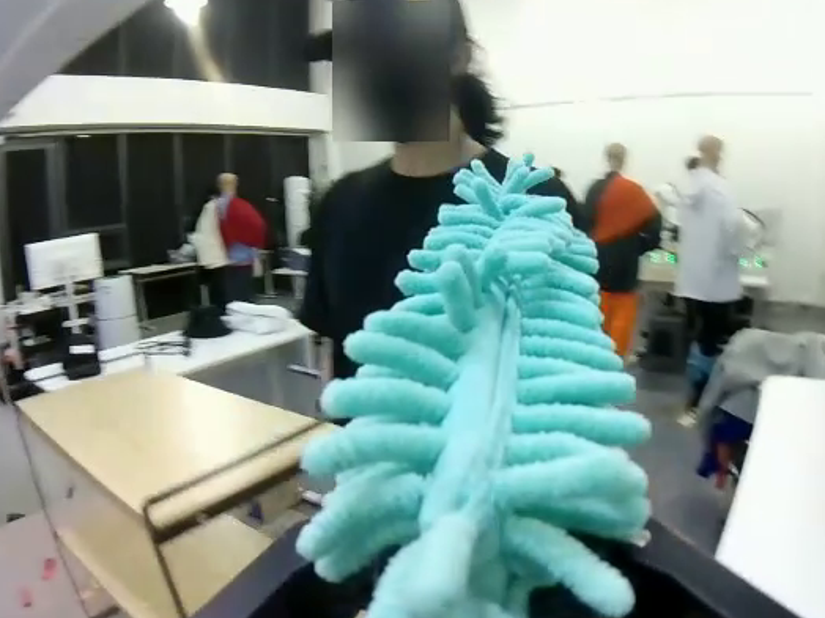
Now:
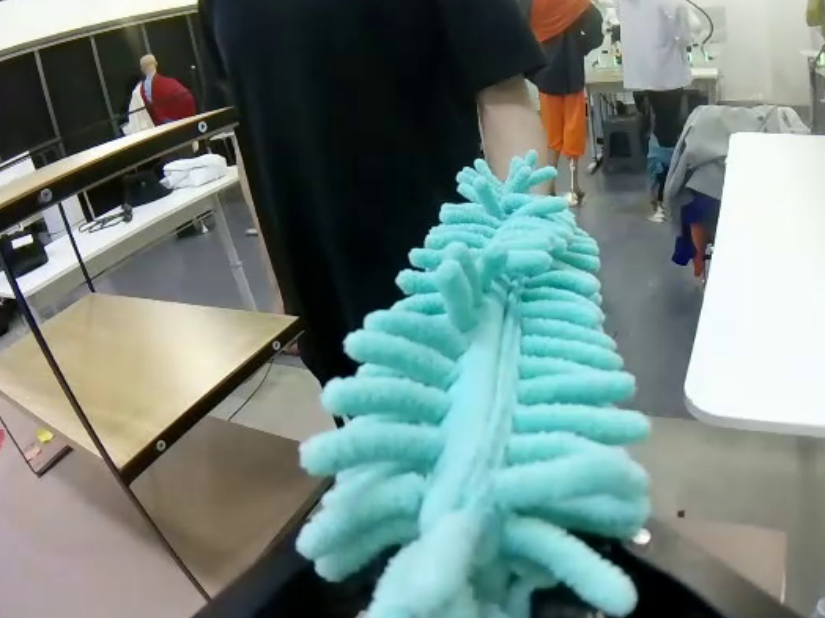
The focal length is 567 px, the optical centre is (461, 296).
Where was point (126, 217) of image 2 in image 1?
[185, 350]
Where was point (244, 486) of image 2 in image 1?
out of view
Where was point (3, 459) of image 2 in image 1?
[55, 591]
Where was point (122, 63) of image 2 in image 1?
[201, 170]
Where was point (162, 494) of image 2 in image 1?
out of view
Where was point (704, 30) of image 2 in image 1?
[758, 235]
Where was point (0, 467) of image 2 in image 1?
[52, 598]
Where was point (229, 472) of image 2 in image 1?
out of view
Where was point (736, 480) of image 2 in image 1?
out of view
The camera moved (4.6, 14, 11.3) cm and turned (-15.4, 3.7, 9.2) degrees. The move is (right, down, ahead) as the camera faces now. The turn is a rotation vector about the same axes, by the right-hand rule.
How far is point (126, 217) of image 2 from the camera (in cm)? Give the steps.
Match in image 1: (185, 350)
Lens distortion: too large to triangulate
Depth ~ 183.4 cm
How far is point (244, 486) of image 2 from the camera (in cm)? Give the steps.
Match in image 1: out of view, so can't triangulate
Depth ~ 51.7 cm
